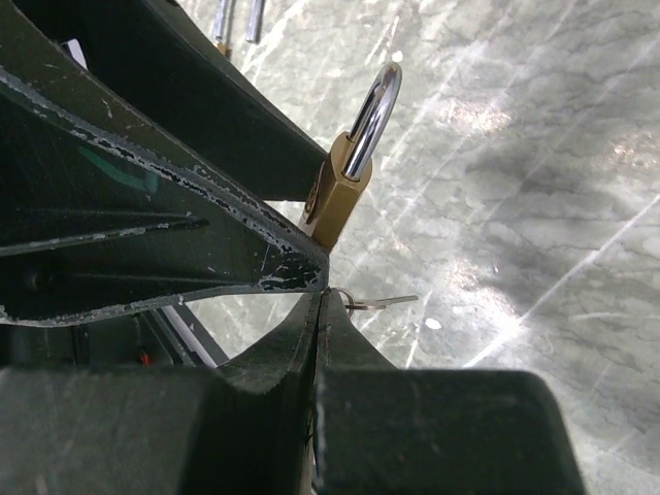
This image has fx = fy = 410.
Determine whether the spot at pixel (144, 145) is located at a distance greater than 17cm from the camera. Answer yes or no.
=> no
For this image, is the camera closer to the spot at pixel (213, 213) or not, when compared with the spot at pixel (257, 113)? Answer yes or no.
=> yes
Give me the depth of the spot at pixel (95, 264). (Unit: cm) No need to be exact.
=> 11cm
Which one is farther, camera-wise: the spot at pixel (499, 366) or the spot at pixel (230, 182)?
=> the spot at pixel (499, 366)
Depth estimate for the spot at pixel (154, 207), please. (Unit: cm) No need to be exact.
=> 9cm
